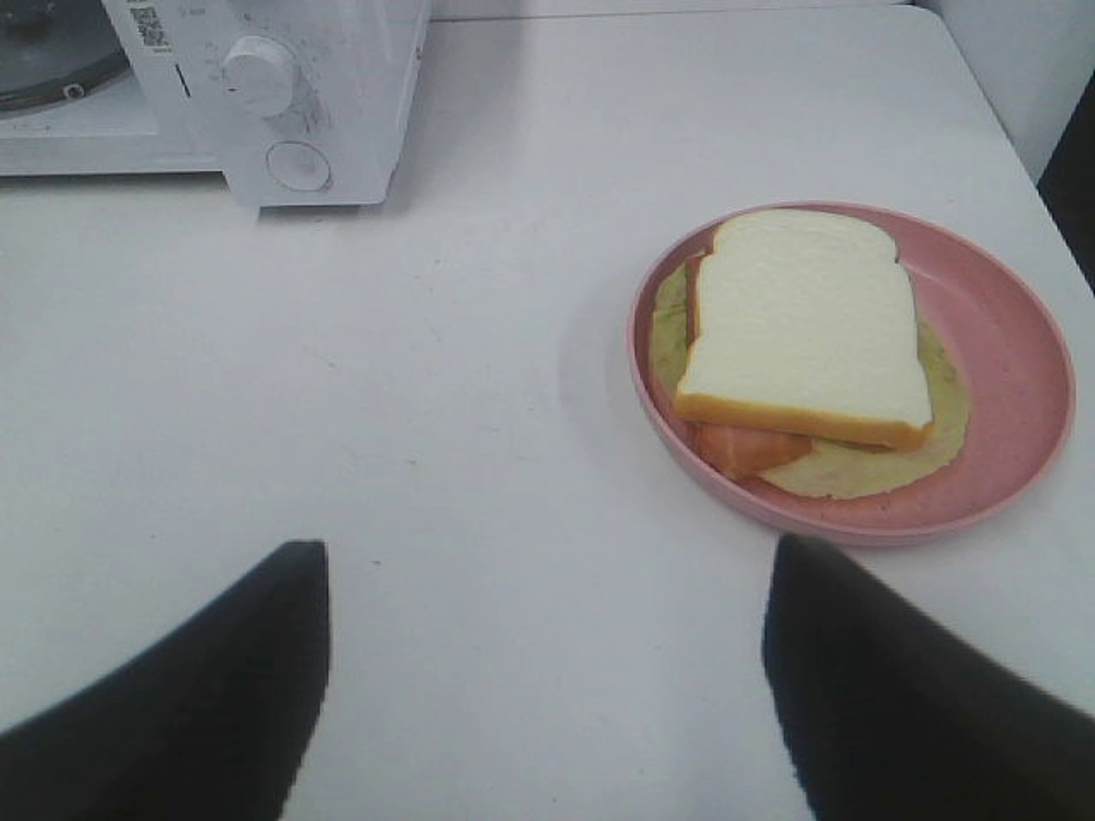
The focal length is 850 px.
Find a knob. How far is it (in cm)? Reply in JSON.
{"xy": [260, 69], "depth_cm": 43.5}
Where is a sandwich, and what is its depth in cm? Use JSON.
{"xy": [804, 372], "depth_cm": 38.1}
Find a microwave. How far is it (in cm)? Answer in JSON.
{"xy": [283, 94], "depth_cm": 44.6}
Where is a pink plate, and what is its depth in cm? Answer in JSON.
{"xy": [1001, 337], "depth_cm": 44.0}
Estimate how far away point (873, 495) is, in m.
0.388
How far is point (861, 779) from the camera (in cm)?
9.3
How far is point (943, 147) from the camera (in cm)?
56.5
